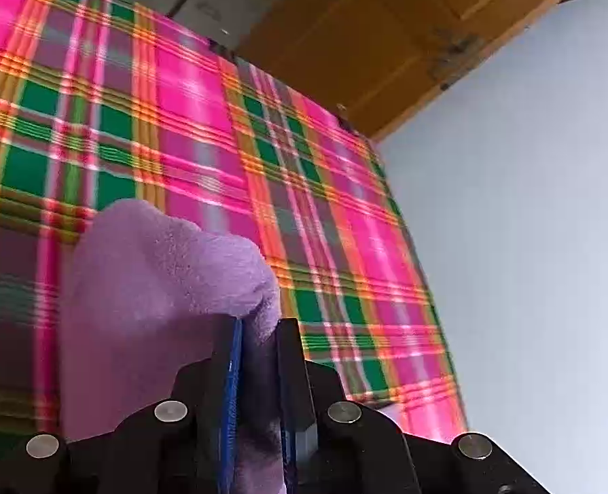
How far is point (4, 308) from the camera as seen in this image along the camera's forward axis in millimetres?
202

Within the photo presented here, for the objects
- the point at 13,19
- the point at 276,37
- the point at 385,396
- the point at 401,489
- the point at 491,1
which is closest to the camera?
the point at 401,489

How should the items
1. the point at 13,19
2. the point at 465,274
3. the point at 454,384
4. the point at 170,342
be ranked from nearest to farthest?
the point at 170,342
the point at 13,19
the point at 454,384
the point at 465,274

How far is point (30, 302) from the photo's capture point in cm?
21.7

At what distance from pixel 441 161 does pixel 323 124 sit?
0.79 meters

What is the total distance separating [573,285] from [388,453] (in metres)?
1.14

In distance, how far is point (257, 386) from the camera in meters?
0.12

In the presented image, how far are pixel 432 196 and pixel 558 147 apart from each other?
44.9cm

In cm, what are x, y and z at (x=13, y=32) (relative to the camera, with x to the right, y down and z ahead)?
(-26.9, -20.0, 28.5)

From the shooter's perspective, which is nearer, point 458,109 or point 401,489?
point 401,489

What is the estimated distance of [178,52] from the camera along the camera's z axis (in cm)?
46.2

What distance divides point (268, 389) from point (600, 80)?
4.337 ft

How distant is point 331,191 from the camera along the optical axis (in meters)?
0.56

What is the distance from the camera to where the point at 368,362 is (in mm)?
433

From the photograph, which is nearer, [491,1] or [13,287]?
[13,287]

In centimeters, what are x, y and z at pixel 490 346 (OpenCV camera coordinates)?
(54.0, 29.1, 110.6)

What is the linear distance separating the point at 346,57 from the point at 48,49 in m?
1.19

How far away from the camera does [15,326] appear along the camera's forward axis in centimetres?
20.3

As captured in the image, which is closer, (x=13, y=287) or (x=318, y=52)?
(x=13, y=287)

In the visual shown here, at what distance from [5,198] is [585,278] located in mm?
1195

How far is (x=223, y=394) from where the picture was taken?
0.291 feet

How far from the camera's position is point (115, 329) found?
144mm

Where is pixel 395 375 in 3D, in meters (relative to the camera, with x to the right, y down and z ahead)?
(0.106, 0.147, 0.458)
